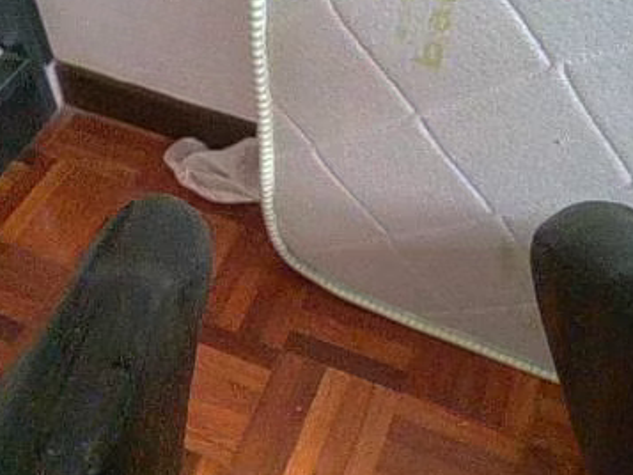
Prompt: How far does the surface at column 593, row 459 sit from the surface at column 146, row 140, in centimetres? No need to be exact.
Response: 85 centimetres.

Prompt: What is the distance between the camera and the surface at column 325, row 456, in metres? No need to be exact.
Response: 0.68 metres.

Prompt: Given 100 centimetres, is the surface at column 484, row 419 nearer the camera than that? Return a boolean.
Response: True

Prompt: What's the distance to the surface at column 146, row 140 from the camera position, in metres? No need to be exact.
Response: 0.89 metres.

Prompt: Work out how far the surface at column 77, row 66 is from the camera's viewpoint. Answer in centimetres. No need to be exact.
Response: 86 centimetres.

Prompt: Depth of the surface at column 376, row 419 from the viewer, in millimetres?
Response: 698 millimetres.

